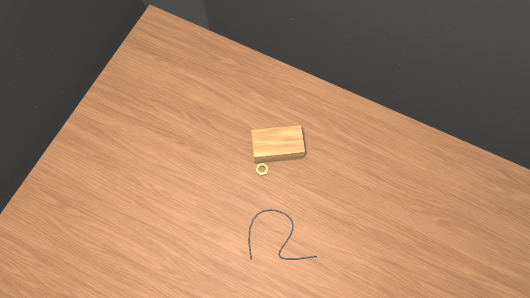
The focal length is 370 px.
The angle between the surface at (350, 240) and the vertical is 90°.
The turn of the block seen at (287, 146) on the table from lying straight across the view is 6°.
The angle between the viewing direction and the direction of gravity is 18°.
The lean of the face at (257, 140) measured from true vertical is 90°.
